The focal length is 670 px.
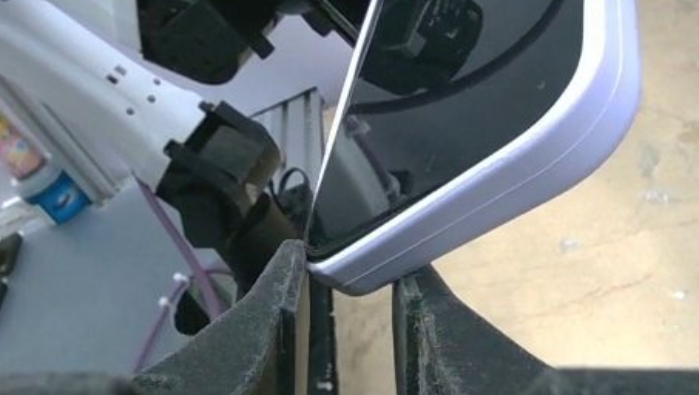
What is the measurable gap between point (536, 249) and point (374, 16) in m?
0.325

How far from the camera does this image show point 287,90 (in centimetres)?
80.5

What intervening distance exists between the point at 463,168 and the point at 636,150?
1.437 ft

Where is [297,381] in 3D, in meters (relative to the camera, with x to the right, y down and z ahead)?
(-0.009, 0.032, 0.116)

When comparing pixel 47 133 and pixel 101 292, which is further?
pixel 47 133

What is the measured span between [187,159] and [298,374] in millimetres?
370

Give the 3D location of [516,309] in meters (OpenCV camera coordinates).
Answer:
(0.110, 0.073, 0.440)

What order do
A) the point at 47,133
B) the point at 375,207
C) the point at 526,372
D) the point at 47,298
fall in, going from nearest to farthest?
the point at 526,372 → the point at 375,207 → the point at 47,298 → the point at 47,133

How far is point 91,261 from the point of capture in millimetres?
734

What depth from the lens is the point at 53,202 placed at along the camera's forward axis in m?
0.816

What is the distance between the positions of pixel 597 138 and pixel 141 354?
0.538m

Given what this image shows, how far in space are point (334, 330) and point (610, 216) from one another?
0.215 m

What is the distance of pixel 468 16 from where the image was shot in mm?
139

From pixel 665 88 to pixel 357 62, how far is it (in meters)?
0.441

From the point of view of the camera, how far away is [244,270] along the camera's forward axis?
1.767ft

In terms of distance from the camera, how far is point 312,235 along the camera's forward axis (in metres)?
0.139

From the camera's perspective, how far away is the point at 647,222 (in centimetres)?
44.2

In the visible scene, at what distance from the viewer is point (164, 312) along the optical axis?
0.598m

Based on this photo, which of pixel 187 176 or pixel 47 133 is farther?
pixel 47 133

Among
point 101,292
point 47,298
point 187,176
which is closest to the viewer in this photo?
point 187,176

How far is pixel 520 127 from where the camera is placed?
98 millimetres

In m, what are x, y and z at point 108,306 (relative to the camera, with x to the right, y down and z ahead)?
(-0.232, 0.105, 0.651)

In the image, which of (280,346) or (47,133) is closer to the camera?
(280,346)
